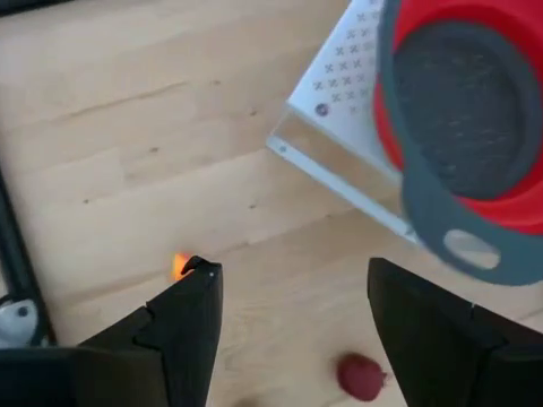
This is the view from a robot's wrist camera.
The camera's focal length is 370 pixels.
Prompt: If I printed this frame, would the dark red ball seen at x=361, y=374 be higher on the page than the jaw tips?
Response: no

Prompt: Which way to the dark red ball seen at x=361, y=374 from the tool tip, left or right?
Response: right

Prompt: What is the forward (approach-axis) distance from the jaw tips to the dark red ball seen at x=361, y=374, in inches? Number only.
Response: 7.3

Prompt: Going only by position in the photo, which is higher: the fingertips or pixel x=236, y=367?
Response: the fingertips

